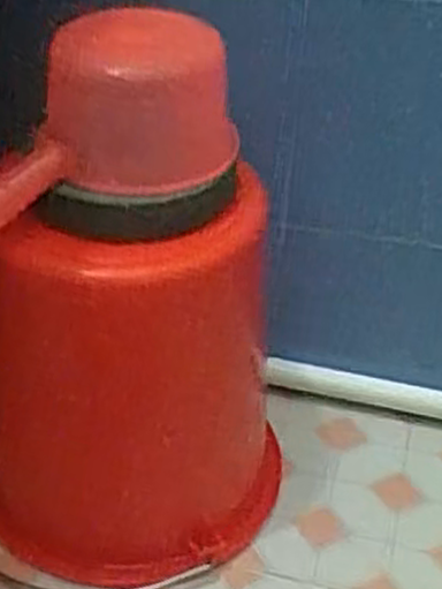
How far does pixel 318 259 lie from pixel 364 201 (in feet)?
0.38

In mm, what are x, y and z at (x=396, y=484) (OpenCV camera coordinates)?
(201, 218, 1043)

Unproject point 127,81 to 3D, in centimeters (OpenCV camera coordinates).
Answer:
(-7.3, -16.3, 72.0)

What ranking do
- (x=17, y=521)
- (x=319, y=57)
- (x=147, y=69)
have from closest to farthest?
1. (x=147, y=69)
2. (x=319, y=57)
3. (x=17, y=521)

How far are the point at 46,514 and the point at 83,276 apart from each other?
13.46 inches

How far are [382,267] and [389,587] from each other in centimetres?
35.0

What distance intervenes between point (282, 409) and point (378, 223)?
0.862 feet

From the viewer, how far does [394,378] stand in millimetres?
1129

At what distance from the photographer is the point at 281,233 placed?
3.437ft

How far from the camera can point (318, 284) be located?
3.600 ft

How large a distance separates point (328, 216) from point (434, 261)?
0.13m

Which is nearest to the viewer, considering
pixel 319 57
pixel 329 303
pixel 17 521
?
pixel 319 57

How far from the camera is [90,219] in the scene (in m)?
0.76

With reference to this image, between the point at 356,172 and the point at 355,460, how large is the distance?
34.1cm

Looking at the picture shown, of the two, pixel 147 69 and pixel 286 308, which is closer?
pixel 147 69

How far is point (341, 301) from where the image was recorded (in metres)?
1.10

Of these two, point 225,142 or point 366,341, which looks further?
point 366,341

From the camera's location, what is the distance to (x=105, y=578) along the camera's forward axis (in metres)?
0.94

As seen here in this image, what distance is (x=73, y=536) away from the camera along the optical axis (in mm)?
952

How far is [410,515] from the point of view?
39.51 inches

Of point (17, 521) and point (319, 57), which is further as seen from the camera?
point (17, 521)

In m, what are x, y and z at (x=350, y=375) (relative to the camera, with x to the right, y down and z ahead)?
(0.159, 0.101, 1.135)

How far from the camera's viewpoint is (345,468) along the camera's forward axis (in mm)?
1059
